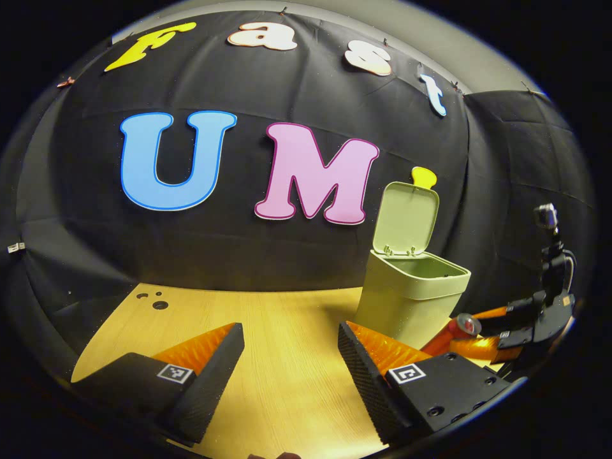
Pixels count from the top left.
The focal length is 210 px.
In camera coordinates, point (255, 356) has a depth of 37.0 cm.
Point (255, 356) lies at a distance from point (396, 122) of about 89.6 cm.
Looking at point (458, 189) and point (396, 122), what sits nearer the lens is point (396, 122).
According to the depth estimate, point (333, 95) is 47.9 cm from the camera.
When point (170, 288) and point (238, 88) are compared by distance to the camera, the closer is point (238, 88).
